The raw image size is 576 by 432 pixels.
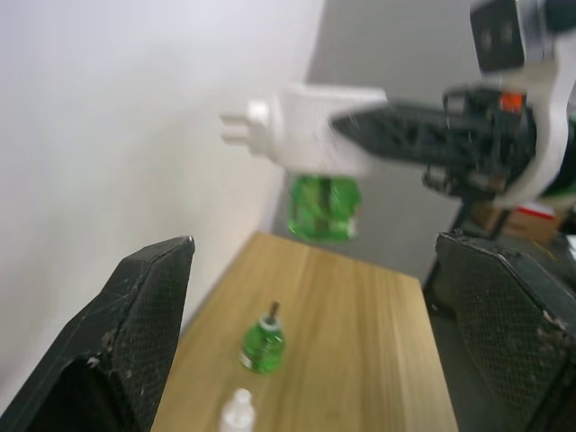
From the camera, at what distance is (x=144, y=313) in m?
0.069

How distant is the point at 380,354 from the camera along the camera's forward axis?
1.273 feet

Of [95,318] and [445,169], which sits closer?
[95,318]

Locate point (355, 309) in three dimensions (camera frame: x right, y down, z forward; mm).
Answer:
(88, 122, 452)

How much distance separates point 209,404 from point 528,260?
29.3cm

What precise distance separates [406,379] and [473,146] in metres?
0.288

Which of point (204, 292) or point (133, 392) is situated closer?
point (133, 392)

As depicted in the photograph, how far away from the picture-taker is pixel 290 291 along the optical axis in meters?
0.463

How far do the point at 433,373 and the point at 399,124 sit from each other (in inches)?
12.89

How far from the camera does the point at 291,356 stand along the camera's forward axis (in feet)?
1.178

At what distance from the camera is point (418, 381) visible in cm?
36.5

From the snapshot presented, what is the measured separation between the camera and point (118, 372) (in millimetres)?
60

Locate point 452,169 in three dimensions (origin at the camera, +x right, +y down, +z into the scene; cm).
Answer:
(8.2, -2.1, 17.4)

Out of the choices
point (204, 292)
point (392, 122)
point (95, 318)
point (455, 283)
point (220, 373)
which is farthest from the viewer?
point (204, 292)

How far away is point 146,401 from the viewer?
2.70 inches

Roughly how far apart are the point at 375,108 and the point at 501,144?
0.207 ft

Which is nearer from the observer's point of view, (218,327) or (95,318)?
(95,318)

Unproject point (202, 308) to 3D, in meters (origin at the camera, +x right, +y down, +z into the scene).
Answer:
(-0.095, 0.108, 0.406)

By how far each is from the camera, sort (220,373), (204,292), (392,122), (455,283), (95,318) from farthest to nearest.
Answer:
(204,292), (220,373), (392,122), (455,283), (95,318)

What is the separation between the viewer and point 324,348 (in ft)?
1.243

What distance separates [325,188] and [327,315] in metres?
0.292

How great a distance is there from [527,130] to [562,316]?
13.4 cm

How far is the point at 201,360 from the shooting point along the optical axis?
33.7 centimetres
